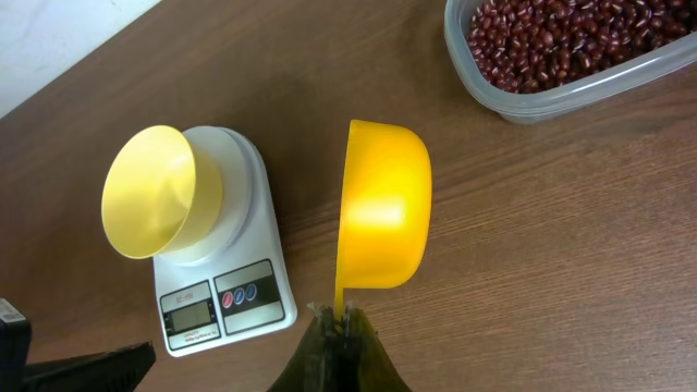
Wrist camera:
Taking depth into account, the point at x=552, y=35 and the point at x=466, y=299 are 7.6 inches apart.
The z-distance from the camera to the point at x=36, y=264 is 19.8 inches.
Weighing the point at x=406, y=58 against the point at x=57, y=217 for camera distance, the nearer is the point at x=406, y=58.
